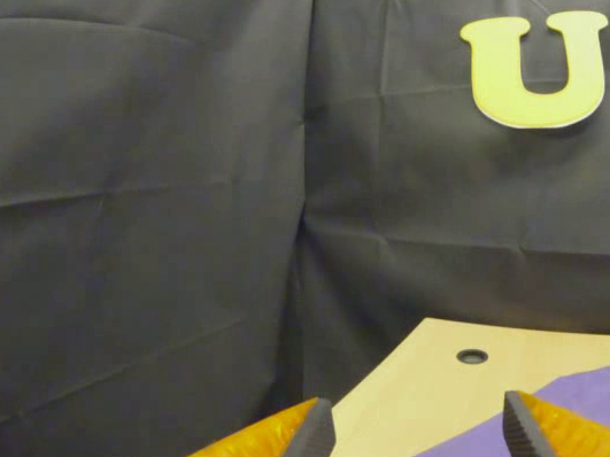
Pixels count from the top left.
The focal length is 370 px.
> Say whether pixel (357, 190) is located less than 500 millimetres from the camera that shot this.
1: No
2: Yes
1: No
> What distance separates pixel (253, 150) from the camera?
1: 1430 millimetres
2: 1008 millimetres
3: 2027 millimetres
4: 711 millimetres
2: 1008 millimetres
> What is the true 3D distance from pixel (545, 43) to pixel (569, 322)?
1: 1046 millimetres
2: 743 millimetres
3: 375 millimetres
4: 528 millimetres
2: 743 millimetres
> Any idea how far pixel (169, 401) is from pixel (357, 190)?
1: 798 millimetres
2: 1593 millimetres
1: 798 millimetres
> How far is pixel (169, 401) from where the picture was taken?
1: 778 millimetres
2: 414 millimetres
1: 778 millimetres
